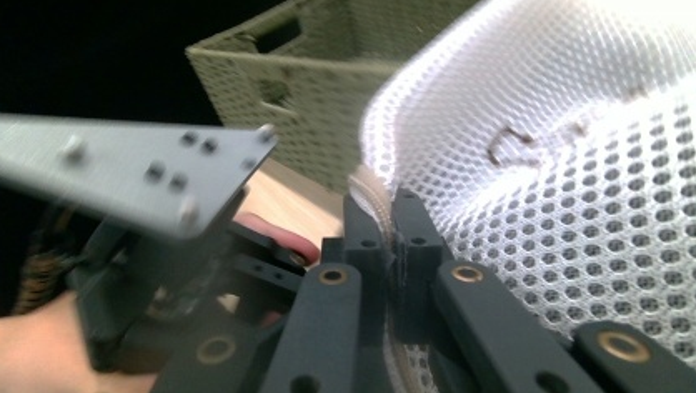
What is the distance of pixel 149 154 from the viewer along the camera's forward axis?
107mm

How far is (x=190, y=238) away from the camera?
0.316 feet

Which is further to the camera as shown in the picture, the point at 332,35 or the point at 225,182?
the point at 332,35

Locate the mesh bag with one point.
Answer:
(578, 164)

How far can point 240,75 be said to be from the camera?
35.6 cm

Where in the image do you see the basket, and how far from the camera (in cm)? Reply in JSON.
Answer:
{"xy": [303, 79], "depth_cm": 26.6}

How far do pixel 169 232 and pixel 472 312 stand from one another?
0.076 metres

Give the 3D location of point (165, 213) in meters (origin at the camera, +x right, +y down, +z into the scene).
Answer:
(-0.049, 0.005, 0.096)

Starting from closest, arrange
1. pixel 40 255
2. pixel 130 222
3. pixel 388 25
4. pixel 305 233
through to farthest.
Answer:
pixel 130 222
pixel 40 255
pixel 305 233
pixel 388 25

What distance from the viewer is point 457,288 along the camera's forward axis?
2.62 inches

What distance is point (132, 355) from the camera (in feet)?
0.399

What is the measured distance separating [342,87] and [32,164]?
0.175 m

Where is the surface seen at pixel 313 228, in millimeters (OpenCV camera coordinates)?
(-28, 27, 300)

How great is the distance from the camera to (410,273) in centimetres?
7.9

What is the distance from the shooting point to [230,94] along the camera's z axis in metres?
0.407

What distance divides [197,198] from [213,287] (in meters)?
0.055

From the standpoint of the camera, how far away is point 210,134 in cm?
12.5

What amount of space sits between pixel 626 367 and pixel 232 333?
0.190 ft

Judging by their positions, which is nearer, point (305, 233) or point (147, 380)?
point (147, 380)
